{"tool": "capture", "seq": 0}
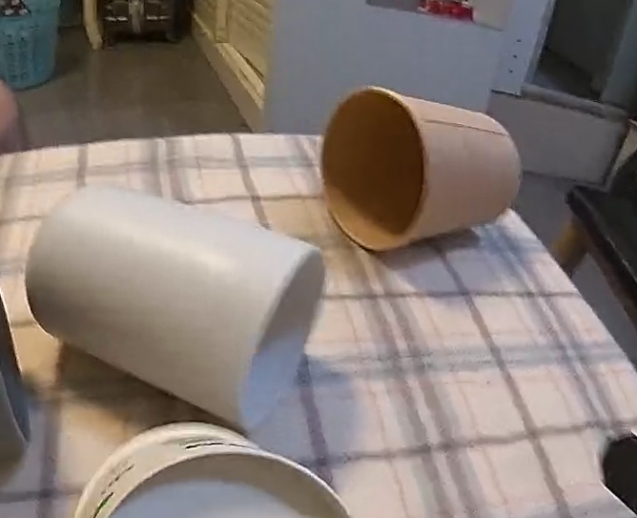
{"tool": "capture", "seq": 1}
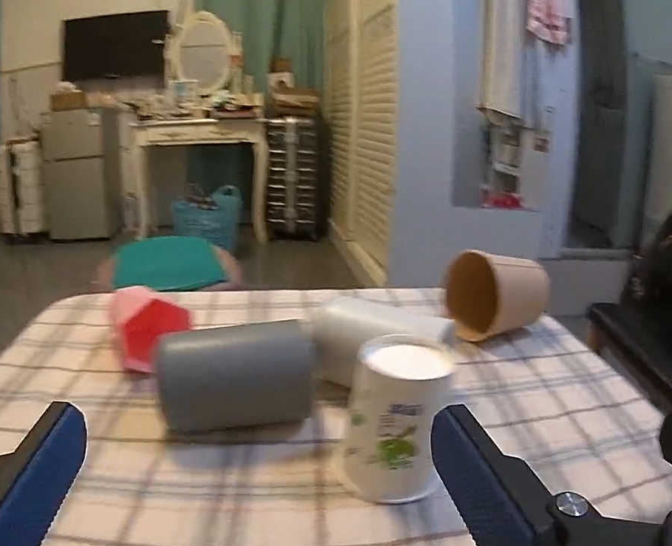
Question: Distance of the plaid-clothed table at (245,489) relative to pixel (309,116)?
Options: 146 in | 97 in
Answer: 97 in

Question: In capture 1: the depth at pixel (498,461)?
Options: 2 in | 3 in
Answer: 3 in

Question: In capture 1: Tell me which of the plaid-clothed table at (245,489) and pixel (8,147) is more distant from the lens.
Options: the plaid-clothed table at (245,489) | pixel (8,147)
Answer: pixel (8,147)

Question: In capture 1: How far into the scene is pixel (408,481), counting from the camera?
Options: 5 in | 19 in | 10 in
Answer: 10 in

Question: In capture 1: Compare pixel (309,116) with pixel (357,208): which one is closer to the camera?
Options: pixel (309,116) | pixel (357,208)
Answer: pixel (357,208)

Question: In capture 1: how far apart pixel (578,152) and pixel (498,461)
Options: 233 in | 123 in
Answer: 123 in

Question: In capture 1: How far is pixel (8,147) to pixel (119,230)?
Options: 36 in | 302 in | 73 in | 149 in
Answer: 36 in

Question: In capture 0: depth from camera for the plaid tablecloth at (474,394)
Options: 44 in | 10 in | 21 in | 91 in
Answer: 10 in

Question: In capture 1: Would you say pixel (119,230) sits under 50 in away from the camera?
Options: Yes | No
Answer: No

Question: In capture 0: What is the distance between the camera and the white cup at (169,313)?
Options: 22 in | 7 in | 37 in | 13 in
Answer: 7 in

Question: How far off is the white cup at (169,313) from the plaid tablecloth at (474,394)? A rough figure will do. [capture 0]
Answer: 6 in

